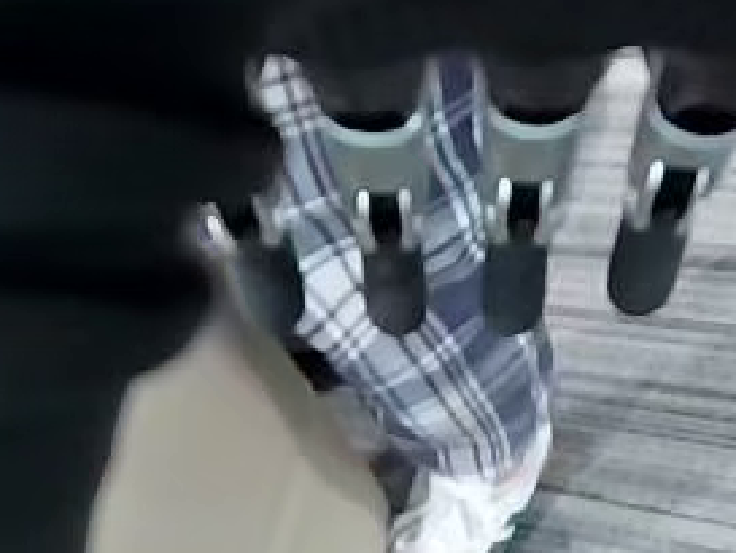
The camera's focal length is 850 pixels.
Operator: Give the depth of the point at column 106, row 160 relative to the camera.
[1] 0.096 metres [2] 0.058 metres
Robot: 2
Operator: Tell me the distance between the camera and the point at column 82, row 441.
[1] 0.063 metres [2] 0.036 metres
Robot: 1
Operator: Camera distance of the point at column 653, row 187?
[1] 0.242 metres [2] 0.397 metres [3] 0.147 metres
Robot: 3
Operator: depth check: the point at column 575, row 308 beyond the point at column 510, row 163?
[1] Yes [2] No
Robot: 1
